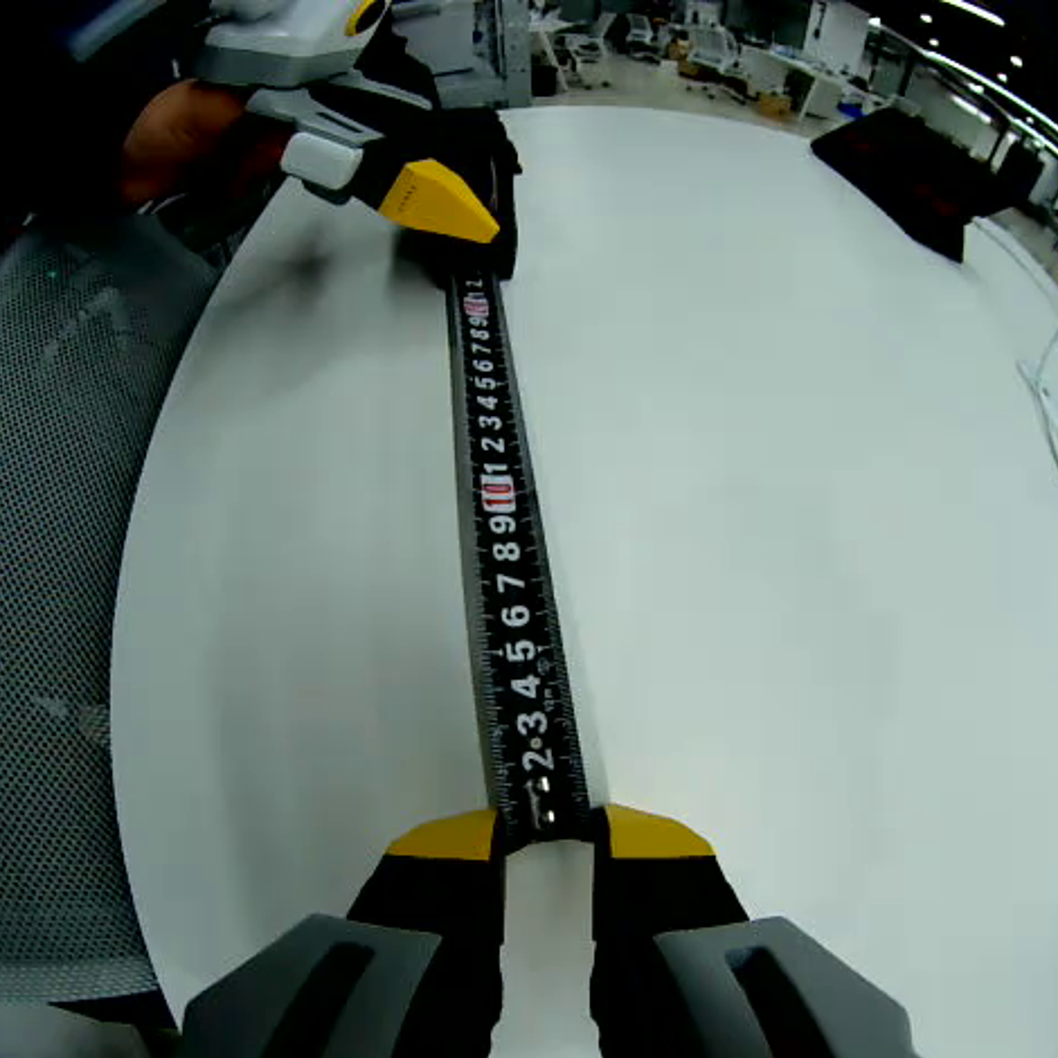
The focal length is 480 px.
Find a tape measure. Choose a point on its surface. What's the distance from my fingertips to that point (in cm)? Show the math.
Where the fingertips would meet: pixel (562, 791), depth ≈ 12.5 cm
Tape measure: pixel (516, 651), depth ≈ 12.1 cm
Ahead = object depth − fingertip depth = 12.1 − 12.5 = -0.4 cm
Right of the fingertips ≈ -1.2 cm
Down from the fingertips ≈ -4.2 cm
Distance = √(ahead² + right² + down²) = √((-0.4)² + (-1.2)² + (-4.2)²) = 4.4 cm
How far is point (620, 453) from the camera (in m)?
0.167
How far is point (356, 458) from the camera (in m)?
0.168
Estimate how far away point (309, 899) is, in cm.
11.6
